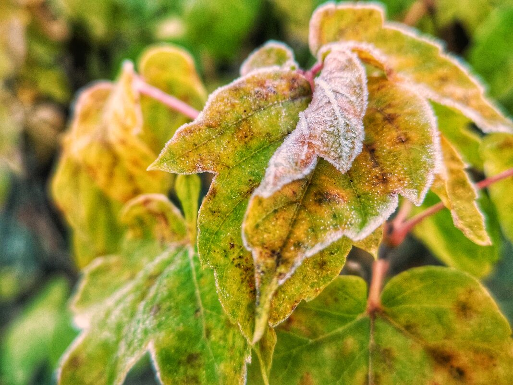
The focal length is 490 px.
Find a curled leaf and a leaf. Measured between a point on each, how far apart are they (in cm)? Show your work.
Curled leaf: pixel (346, 193), depth ≈ 9.9 cm
Leaf: pixel (237, 185), depth ≈ 10.3 cm
Difference in the image plane ≈ 2.2 cm
Depth difference = 10.3 - 9.9 = 0.4 cm
Total distance = √(difference in the image plane² + depth difference²) = √(2.2² + 0.4²) = 2.2 cm
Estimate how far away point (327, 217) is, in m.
0.095
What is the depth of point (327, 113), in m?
0.103
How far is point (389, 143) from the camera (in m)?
0.105
